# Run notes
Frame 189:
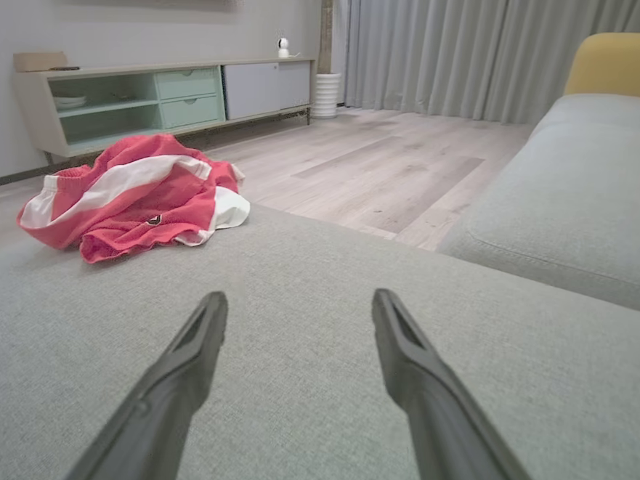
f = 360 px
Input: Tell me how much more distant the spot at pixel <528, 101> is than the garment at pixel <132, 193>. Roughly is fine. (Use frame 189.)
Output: The extra depth of the spot at pixel <528, 101> over the garment at pixel <132, 193> is 9 ft.
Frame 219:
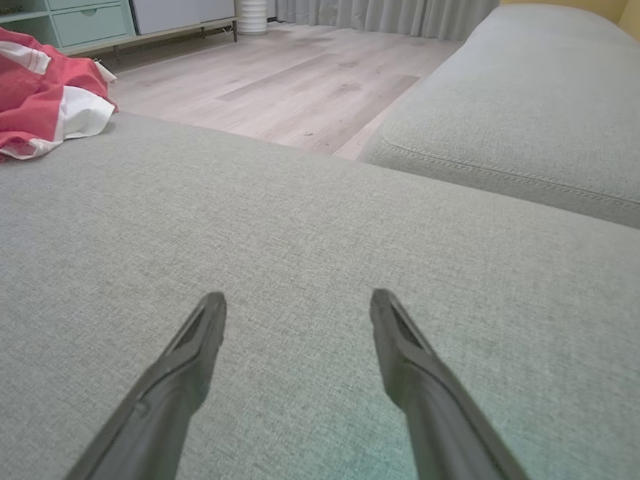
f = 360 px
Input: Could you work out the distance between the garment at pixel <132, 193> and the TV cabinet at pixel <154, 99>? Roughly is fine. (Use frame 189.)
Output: The 3D distance between the garment at pixel <132, 193> and the TV cabinet at pixel <154, 99> comes to 6 ft.
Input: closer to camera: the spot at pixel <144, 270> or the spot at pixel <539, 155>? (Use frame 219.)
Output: Out of the spot at pixel <144, 270> and the spot at pixel <539, 155>, closest to the camera is the spot at pixel <144, 270>.
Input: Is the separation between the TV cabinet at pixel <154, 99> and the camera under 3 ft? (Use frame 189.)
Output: no
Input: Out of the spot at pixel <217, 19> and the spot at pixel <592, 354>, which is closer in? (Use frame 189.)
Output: Between the spot at pixel <592, 354> and the spot at pixel <217, 19>, the nearer to the camera turns out to be the spot at pixel <592, 354>.
